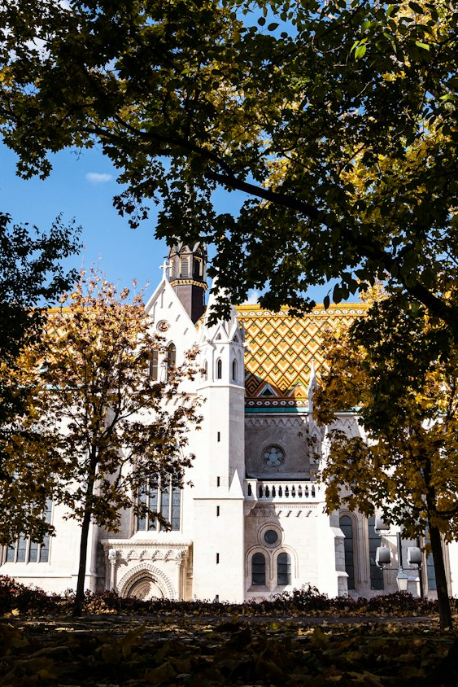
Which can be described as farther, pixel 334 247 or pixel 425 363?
pixel 425 363

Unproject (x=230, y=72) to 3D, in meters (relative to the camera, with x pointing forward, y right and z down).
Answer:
(9.38, 0.02, -3.60)

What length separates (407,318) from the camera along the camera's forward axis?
1107 centimetres

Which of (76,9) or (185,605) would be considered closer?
(76,9)

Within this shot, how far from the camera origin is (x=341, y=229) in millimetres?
8132

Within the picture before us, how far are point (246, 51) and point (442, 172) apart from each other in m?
2.87

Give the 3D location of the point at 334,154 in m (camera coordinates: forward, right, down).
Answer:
(10.00, 1.48, -2.65)

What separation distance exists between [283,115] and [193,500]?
115 ft

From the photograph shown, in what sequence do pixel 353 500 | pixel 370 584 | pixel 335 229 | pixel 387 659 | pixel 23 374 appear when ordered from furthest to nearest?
pixel 370 584, pixel 23 374, pixel 353 500, pixel 335 229, pixel 387 659

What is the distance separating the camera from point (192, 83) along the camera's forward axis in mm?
9024

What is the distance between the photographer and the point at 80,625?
1315 cm

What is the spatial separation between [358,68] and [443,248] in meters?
2.93

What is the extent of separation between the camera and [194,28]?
28.2 ft

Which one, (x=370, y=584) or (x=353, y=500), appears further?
(x=370, y=584)

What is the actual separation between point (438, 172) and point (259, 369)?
148ft

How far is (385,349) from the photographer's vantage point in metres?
10.7

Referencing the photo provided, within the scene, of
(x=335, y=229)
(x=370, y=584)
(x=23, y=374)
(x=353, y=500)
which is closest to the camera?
(x=335, y=229)

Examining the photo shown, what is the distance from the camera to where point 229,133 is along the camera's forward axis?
1091cm

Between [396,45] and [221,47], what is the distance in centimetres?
219

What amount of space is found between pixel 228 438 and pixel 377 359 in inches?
1338

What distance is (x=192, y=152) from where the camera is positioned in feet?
30.6

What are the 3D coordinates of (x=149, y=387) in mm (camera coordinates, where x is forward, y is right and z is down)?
(23619, -2563, 1362)

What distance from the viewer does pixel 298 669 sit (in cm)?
501
